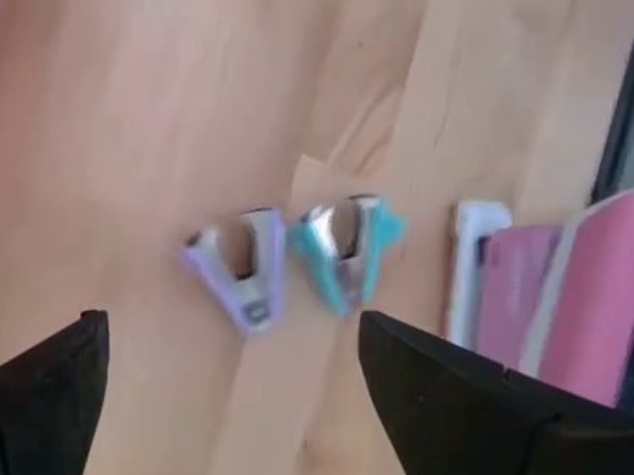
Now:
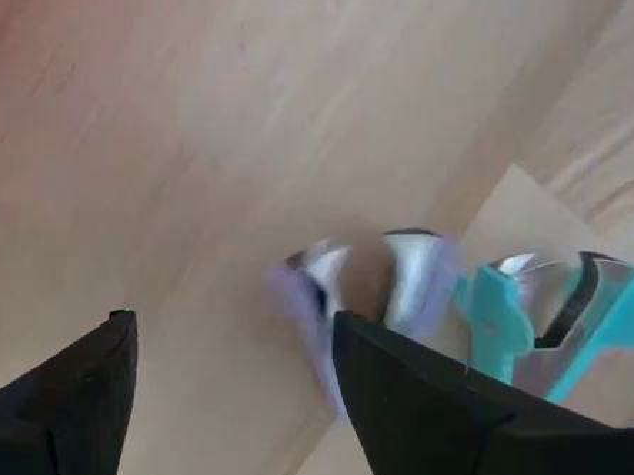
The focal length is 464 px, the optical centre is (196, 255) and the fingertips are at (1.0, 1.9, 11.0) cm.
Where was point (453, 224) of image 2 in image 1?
[278, 198]
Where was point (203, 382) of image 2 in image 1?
[157, 332]
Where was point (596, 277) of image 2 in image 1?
[361, 210]
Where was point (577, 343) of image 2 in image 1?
[368, 250]
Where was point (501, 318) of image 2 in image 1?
[319, 249]
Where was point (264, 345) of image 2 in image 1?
[188, 298]
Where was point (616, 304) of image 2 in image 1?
[379, 222]
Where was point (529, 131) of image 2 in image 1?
[304, 132]
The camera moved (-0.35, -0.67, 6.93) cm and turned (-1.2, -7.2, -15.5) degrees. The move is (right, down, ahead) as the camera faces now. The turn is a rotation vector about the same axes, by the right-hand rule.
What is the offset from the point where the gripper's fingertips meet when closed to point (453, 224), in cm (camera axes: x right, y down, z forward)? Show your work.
Same point in image 1: (278, 198)
Lens distortion: small
Without the rotation = (278, 198) rotated by (1.2, 7.2, 15.5) degrees = (354, 219)
Parallax in x = 354 - 453 = -99 px
Pixels from centre = 354 - 196 = 158 px
Depth = (focal length * move right - pixels from centre * move ahead) / parallax = (464 * (-0.35) - 158 * 6.93) / (-99) = (-162.4 - 1094.94) / (-99) = -1257.34 / (-99) = 12.7 cm
Right of the camera = (x - centre x) * depth / focal length = (453 - 196) * 12.7 / 464 = 7.0 cm
Down from the camera = (y - centre y) * depth / focal length = (224 - 255) * 12.7 / 464 = -0.8 cm
Offset = (right, down, depth) - fingertips = (7.0, -0.8, 12.7) - (1.0, 1.9, 11.0) = (6.0, -2.7, 1.7) cm
Is that point where the fingertips would close? no
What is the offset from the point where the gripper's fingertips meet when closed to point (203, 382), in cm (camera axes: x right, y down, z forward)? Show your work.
Same point in image 1: (157, 332)
Lens distortion: small
Without the rotation = (157, 332) rotated by (1.2, 7.2, 15.5) degrees = (197, 316)
Parallax in y = 316 - 382 = -66 px
Pixels from centre = 316 - 255 = 61 px
Depth = (focal length * move down - pixels from centre * move ahead) / parallax = (464 * (-0.67) - 61 * 6.93) / (-66) = (-310.88 - 422.73) / (-66) = -733.61 / (-66) = 11.1 cm
Right of the camera = (x - centre x) * depth / focal length = (203 - 196) * 11.1 / 464 = 0.2 cm
Down from the camera = (y - centre y) * depth / focal length = (382 - 255) * 11.1 / 464 = 3.0 cm
Offset = (right, down, depth) - fingertips = (0.2, 3.0, 11.1) - (1.0, 1.9, 11.0) = (-0.8, 1.1, 0.1) cm
Is that point where the fingertips would close? maybe
